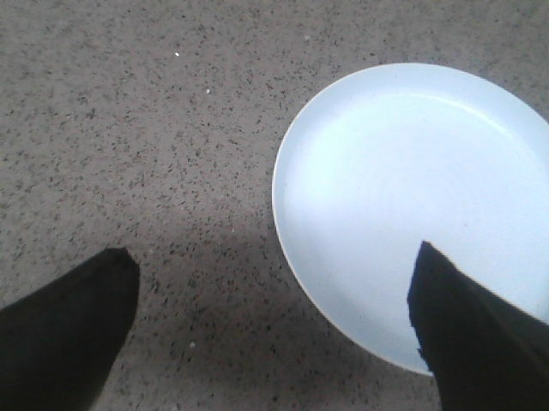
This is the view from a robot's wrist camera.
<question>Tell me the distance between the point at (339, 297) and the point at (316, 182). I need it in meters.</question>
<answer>About 0.071 meters apart.</answer>
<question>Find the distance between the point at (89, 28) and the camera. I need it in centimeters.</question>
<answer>Roughly 30.2 centimeters.</answer>
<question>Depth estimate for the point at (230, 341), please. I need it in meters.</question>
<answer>It's 0.222 meters away.</answer>
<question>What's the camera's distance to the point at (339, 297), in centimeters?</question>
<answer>The point at (339, 297) sits about 22.6 centimeters away.</answer>
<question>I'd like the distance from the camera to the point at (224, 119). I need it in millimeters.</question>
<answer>It's roughly 276 millimeters from the lens.</answer>
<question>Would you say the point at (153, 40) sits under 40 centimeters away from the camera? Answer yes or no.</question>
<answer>yes</answer>
